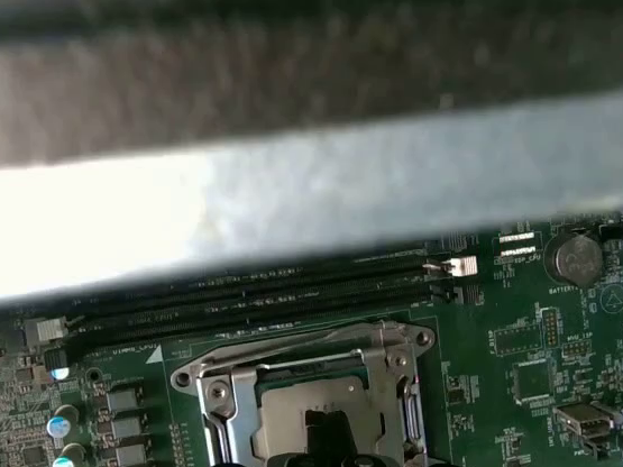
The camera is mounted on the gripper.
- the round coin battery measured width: 2.4 cm
